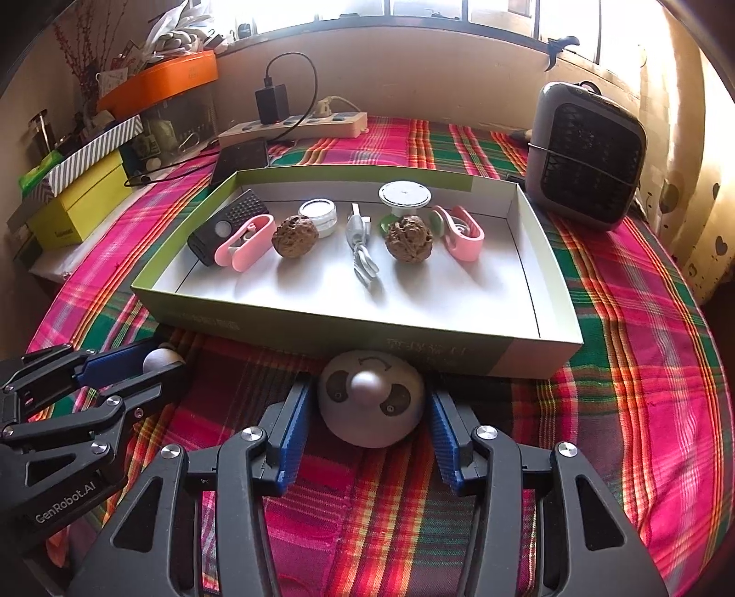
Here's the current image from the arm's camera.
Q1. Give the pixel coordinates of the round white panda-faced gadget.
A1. <371, 397>

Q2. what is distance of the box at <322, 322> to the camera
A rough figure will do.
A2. 11 cm

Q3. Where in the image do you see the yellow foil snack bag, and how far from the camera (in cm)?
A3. The camera can't see the yellow foil snack bag from here.

